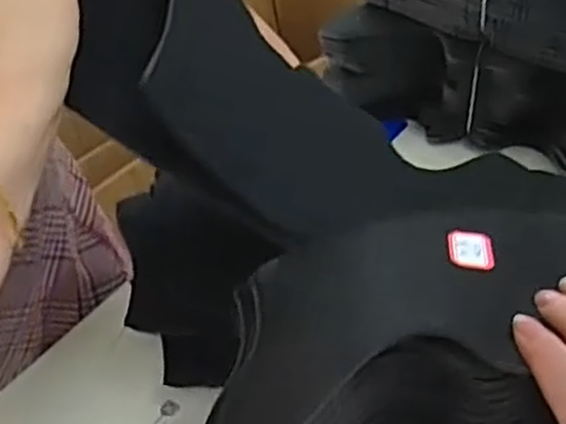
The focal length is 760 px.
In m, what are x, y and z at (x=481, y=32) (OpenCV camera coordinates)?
(0.147, -0.130, 0.569)

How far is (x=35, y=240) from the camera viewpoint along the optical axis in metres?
0.49

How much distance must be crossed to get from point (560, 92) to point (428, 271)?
11.15 inches

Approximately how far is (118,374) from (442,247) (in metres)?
0.31

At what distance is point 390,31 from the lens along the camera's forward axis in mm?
618

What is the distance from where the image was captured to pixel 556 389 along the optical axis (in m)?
0.27

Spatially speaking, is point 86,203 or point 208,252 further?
point 86,203

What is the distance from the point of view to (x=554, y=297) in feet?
1.01

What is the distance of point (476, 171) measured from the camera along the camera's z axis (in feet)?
1.51

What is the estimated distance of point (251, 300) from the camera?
1.128 ft

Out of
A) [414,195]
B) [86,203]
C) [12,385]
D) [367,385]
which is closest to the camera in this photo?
[367,385]

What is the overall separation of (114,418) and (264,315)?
10.93 inches

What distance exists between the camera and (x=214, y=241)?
47.5cm

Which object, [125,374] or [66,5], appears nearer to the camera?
[66,5]

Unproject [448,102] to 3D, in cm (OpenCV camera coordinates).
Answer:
(13.5, -8.7, 62.2)

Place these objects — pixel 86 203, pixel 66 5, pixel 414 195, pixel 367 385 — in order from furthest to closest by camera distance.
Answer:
pixel 86 203, pixel 414 195, pixel 66 5, pixel 367 385

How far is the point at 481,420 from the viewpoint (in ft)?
0.91

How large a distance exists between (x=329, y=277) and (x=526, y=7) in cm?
29.9

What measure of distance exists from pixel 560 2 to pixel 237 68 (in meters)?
0.23

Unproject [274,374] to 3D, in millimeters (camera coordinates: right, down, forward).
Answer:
(-3, 64, 295)

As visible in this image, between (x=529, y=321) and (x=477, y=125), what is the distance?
355mm

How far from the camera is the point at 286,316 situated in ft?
1.07

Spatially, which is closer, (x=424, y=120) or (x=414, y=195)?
(x=414, y=195)
